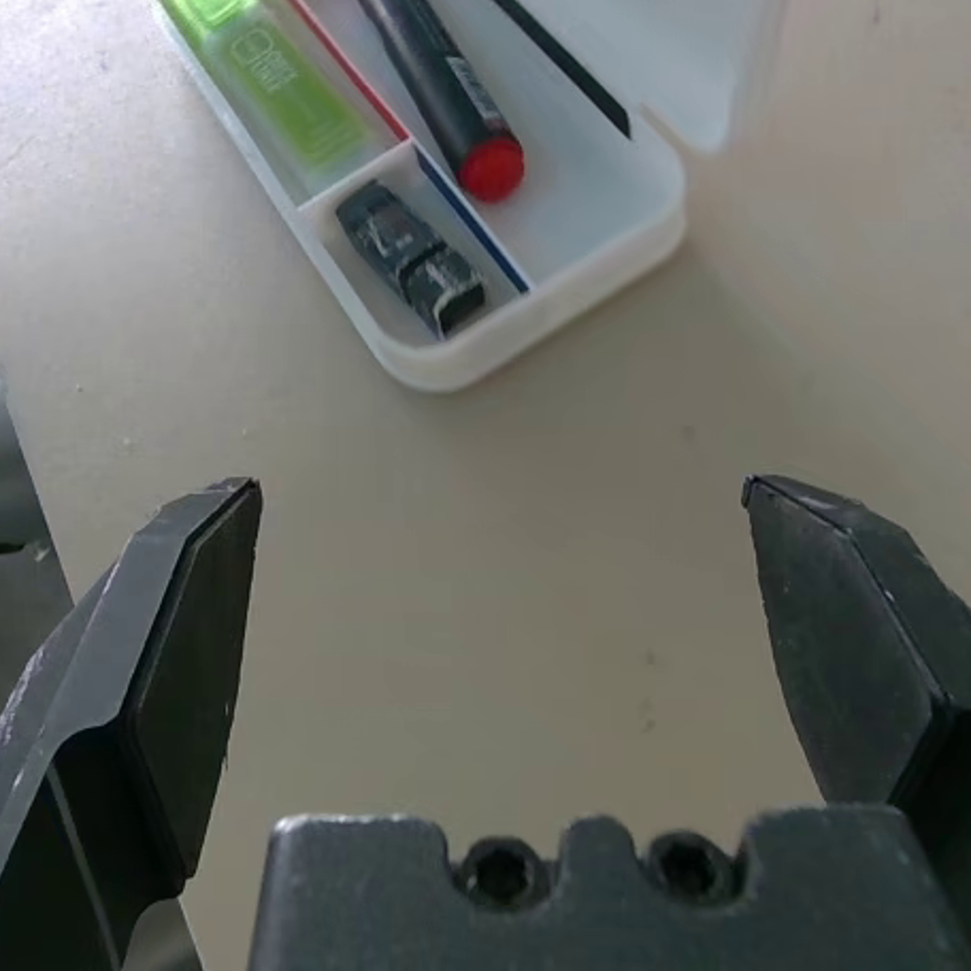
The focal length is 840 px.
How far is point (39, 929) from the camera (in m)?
0.067
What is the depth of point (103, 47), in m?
0.299
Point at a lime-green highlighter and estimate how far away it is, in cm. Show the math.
Location: (265, 75)
Endpoints: (230, 100), (292, 46)
Span in pixels = √((292 − 230)² + (100 − 46)²) = 82 px
Physical span ≈ 2.5 cm
Distance from the camera = focal length × physical span ÷ span in pixels = 840 × 2.5 ÷ 82 = 25.6 cm
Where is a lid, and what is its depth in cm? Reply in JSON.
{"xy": [671, 28], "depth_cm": 19.0}
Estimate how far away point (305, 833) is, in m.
0.062
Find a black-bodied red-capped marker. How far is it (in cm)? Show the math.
Location: (458, 109)
Endpoints: (405, 82), (460, 51)
Span in pixels = √((460 − 405)² + (82 − 51)²) = 63 px
Physical span ≈ 1.8 cm
Distance from the camera = focal length × physical span ÷ span in pixels = 840 × 1.8 ÷ 63 = 24.0 cm
